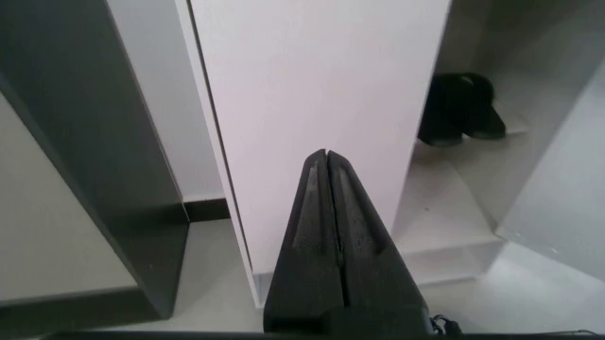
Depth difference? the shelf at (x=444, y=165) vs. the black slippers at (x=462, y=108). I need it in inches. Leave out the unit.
9.4
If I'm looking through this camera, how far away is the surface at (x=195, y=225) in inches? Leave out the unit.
33.8
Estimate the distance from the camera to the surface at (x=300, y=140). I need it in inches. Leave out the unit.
15.8
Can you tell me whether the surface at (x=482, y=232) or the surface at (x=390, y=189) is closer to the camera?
surface at (x=390, y=189)
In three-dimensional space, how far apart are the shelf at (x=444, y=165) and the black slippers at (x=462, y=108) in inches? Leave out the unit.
10.6
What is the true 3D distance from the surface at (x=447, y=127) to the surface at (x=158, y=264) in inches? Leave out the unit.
24.2
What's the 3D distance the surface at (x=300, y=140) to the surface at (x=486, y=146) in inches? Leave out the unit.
18.0
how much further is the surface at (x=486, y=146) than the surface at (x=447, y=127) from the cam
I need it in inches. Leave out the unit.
5.4
